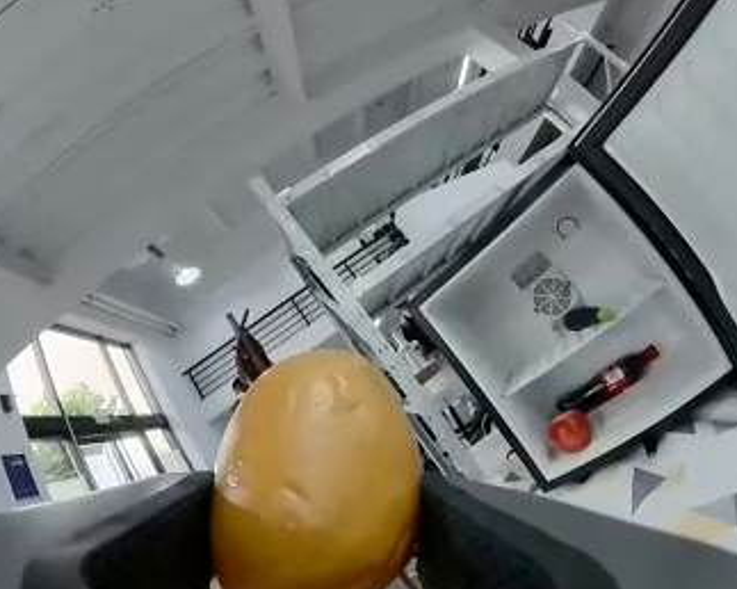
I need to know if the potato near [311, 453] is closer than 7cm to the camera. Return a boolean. False
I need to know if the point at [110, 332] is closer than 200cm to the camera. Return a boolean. False
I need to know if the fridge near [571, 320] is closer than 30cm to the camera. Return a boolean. False
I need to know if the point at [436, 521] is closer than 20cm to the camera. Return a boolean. True
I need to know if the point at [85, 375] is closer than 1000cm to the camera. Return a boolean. True
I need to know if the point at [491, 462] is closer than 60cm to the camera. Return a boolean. False
